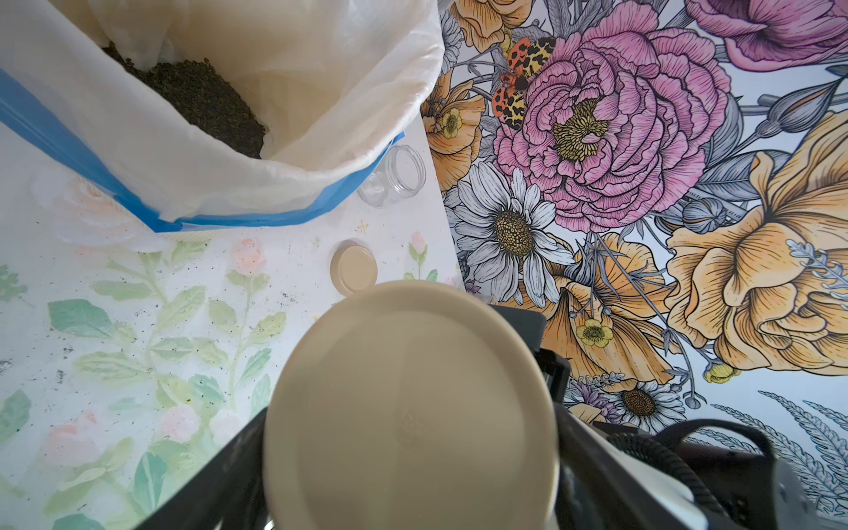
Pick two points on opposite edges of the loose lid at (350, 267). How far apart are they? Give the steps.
True size ≈ 8.5 cm
Edges: (330, 276), (374, 257)
Size in pixels = √((374 − 330)² + (276 − 257)²) = 48 px
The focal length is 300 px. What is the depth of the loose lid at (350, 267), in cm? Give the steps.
Distance = focal length × true size ÷ size in pixels = 300 × 8.5 ÷ 48 = 53.1 cm
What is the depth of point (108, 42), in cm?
28.7
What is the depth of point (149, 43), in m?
0.32
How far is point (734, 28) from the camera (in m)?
0.41
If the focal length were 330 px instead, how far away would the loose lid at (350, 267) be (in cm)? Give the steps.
Distance = focal length × true size ÷ size in pixels = 330 × 8.5 ÷ 48 = 58.4 cm
